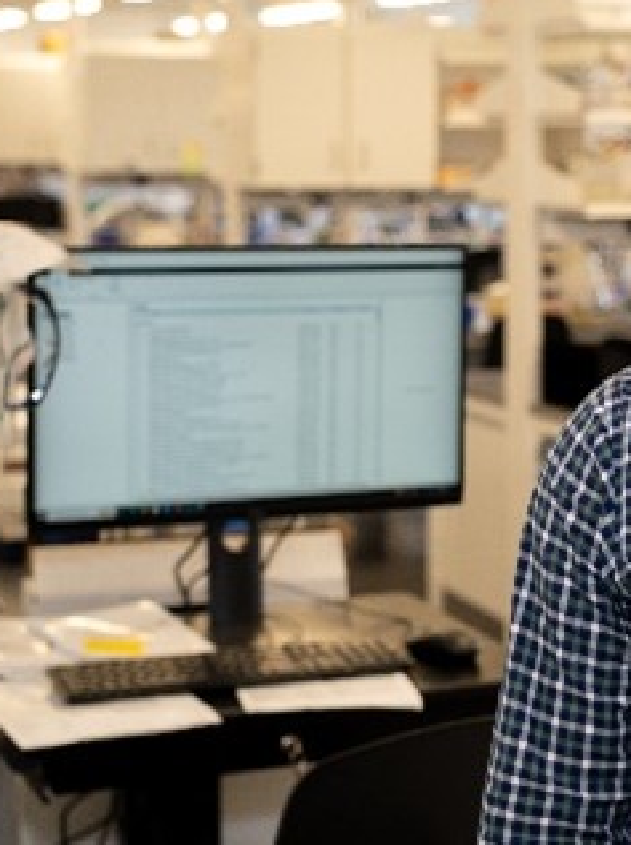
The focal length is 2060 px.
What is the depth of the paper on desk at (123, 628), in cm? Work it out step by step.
Endpoints: (37, 633), (191, 626)
True span ~ 21.8 cm
Span in pixels = sqrt((191 - 37)**2 + (633 - 626)**2) = 154 px
Distance from the camera = focal length * true span / span in pixels = 2060 * 21.8 / 154 = 291.6 cm
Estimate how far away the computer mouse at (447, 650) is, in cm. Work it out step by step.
Endpoints: (408, 654), (479, 651)
True span ~ 10.1 cm
Span in pixels = sqrt((479 - 408)**2 + (654 - 651)**2) = 71 px
Distance from the camera = focal length * true span / span in pixels = 2060 * 10.1 / 71 = 293.0 cm
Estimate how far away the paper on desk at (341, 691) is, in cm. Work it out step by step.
Endpoints: (235, 695), (419, 691)
True span ~ 24.4 cm
Span in pixels = sqrt((419 - 235)**2 + (695 - 691)**2) = 184 px
Distance from the camera = focal length * true span / span in pixels = 2060 * 24.4 / 184 = 273.2 cm
